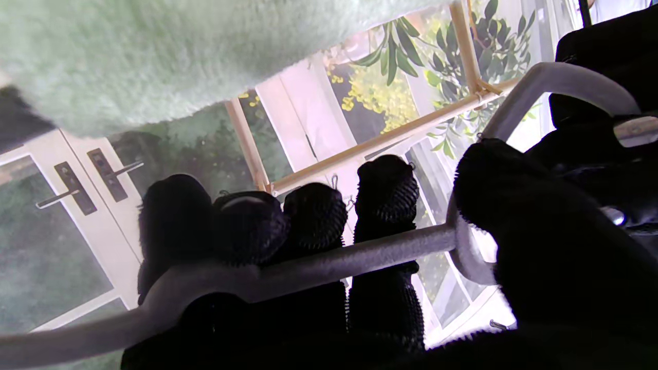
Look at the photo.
Checking: how far is pixel 120,262 from my camera right now? In cm, please. Tell me briefly.
Answer: From the lens, pixel 120,262 is about 39 cm away.
Would you say pixel 218,156 lies more than 90 cm from where the camera is?
Answer: nope
How far off is pixel 464,123 from whoever took this picture? In cm, please. Tell me briefly.
Answer: Pixel 464,123 sits 63 cm from the camera.
